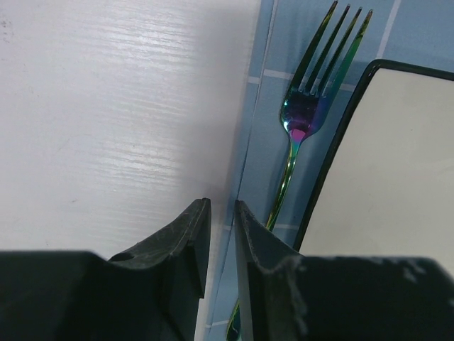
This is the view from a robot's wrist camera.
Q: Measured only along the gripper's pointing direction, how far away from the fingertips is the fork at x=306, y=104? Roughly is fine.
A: That'd be 0.03 m.
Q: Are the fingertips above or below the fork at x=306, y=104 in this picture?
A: The fingertips appear below the fork at x=306, y=104 in the picture.
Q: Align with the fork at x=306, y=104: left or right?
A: My answer: right.
